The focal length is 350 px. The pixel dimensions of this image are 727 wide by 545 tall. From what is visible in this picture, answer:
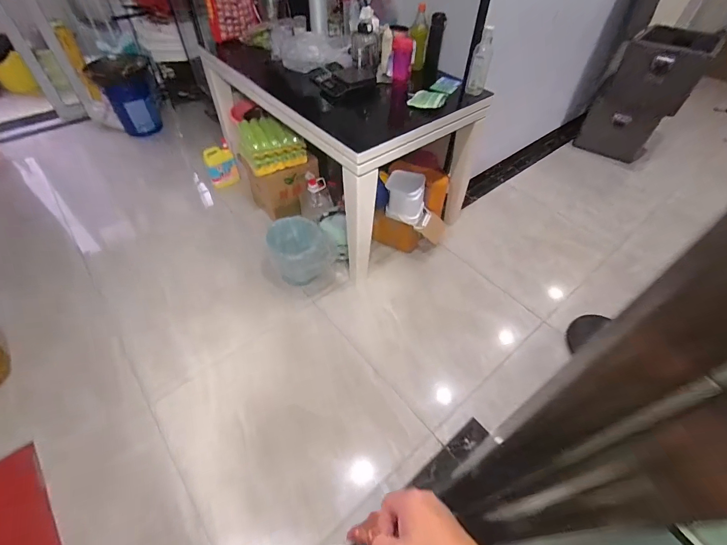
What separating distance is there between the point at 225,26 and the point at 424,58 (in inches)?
41.79

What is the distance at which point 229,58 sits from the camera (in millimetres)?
2009

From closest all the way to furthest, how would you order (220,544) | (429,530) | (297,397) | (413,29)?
(429,530), (220,544), (297,397), (413,29)

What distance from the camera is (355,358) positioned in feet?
5.03

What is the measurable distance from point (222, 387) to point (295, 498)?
1.581 feet

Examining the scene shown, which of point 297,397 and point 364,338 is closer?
point 297,397

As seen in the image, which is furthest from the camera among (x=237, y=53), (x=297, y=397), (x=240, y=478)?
(x=237, y=53)

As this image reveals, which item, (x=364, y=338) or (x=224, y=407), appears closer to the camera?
(x=224, y=407)

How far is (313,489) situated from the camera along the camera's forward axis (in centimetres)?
123.8

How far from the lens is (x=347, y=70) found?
1612mm

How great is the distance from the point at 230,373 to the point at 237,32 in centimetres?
173.8

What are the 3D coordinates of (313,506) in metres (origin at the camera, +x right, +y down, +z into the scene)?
(-0.172, 0.812, 1.209)

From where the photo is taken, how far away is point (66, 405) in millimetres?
1331

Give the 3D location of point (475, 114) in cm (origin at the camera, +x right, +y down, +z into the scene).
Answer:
(50.7, -71.7, 158.3)

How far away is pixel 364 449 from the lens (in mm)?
1319

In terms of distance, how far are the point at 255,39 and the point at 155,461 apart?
204.8 cm

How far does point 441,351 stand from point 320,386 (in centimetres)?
55.5

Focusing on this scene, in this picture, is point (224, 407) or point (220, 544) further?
point (224, 407)

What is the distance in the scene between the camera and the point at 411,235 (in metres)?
1.79

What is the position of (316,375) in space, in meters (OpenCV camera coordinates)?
(-0.198, 0.432, 1.463)

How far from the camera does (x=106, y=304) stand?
1799 millimetres

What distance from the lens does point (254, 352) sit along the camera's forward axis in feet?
4.74

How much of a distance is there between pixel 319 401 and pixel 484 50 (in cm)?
157.4
